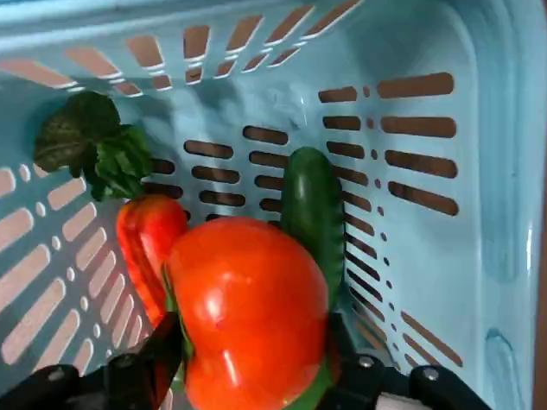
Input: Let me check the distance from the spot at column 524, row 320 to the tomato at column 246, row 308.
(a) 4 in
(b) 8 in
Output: (a)
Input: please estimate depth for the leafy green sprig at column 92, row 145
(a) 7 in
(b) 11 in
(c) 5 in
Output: (a)
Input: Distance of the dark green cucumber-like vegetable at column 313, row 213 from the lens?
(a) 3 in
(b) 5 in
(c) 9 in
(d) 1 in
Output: (c)
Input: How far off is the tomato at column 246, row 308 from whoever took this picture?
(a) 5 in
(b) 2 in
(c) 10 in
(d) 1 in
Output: (a)
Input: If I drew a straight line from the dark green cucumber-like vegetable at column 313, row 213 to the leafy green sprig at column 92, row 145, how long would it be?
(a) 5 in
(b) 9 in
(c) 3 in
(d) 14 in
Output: (a)
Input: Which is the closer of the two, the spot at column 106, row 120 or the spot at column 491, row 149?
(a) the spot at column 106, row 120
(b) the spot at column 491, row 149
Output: (b)
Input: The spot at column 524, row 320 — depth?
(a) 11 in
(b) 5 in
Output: (b)
